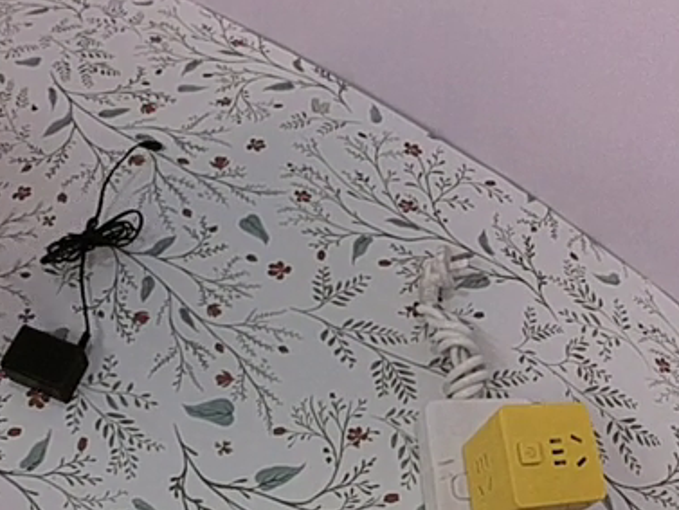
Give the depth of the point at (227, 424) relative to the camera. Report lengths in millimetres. 382
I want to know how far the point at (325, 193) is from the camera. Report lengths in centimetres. 52.2
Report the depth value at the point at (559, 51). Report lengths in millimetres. 463
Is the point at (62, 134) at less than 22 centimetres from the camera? no
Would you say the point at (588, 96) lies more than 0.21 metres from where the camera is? yes
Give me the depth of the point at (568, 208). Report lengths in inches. 21.4
